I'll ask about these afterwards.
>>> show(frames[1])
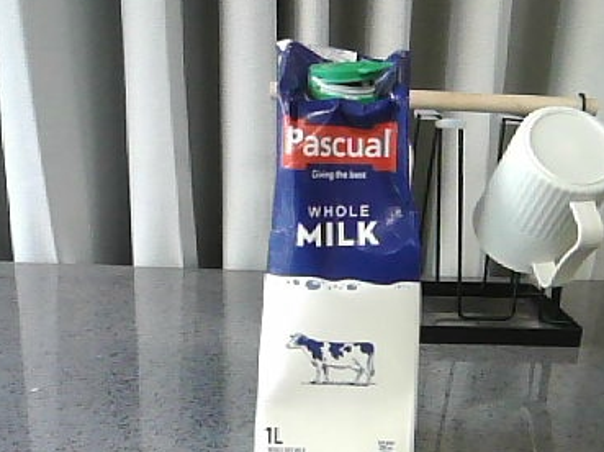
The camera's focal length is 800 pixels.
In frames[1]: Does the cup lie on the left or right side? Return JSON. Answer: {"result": "right"}
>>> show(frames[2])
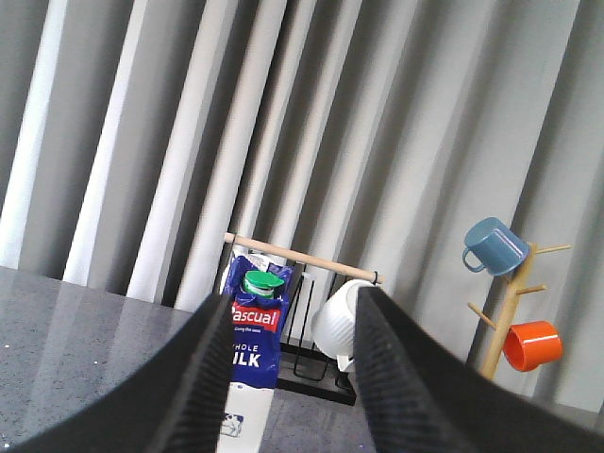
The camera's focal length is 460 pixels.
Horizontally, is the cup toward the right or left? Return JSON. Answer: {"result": "right"}
